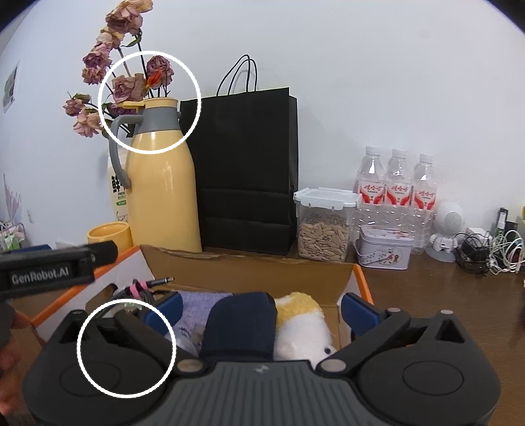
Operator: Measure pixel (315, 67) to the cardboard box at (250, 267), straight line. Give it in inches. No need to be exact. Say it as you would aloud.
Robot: Eighteen inches
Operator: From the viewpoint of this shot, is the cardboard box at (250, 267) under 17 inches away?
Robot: Yes
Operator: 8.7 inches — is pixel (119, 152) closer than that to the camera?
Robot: No
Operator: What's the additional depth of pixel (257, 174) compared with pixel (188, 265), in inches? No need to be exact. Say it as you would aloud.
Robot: Four inches
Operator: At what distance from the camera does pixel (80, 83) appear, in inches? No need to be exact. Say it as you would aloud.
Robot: Twenty-four inches
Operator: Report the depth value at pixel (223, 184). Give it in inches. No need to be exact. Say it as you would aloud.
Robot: Nineteen inches
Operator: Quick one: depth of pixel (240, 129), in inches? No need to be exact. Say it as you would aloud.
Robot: Seventeen inches
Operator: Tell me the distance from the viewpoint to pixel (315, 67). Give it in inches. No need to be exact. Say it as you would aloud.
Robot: Seventeen inches
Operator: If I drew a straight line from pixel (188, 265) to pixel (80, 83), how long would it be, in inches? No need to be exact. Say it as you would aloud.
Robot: Thirty-six inches
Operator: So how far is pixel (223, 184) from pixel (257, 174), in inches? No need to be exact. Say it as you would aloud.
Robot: Three inches
